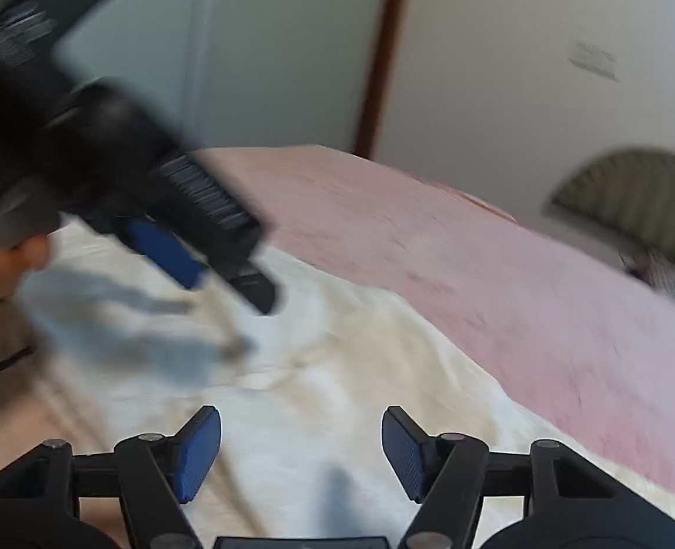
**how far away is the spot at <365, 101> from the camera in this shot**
1.66 m

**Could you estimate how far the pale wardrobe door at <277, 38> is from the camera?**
1.15 m

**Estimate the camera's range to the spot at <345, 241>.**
0.47 m

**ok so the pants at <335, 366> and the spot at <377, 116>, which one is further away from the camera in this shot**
the spot at <377, 116>

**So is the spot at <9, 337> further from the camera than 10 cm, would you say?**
yes

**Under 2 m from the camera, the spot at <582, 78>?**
yes

